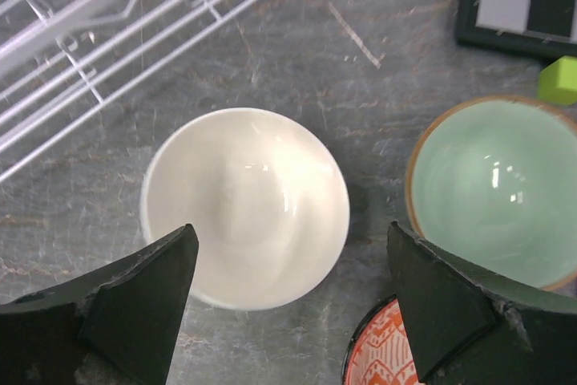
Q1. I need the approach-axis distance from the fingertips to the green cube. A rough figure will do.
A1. ~6 inches

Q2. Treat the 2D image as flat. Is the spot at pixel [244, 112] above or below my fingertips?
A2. Above

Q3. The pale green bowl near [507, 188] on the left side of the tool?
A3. No

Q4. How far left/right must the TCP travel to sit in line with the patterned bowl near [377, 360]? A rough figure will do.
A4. 2 inches right

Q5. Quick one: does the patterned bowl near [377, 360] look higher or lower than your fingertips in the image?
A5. Lower

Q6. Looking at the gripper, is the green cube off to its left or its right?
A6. Right

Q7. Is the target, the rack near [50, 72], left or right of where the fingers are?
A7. Left

